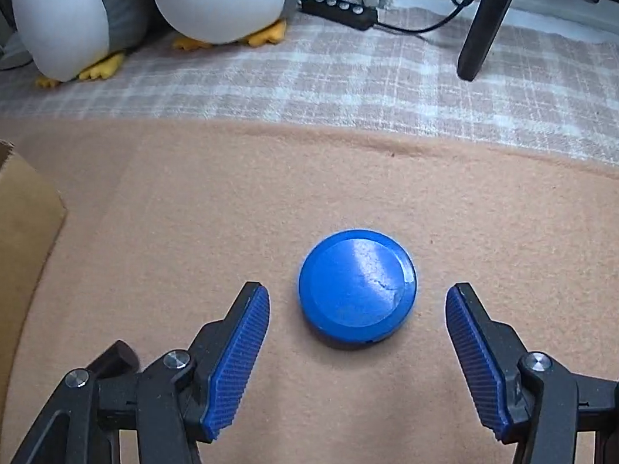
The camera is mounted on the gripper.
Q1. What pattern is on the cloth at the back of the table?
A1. A plaid check

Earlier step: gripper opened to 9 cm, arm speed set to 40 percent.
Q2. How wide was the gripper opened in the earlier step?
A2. 9 cm

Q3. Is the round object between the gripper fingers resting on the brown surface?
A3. Yes

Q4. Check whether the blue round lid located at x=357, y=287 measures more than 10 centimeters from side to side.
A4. No.

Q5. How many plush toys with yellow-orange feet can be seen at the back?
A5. Two

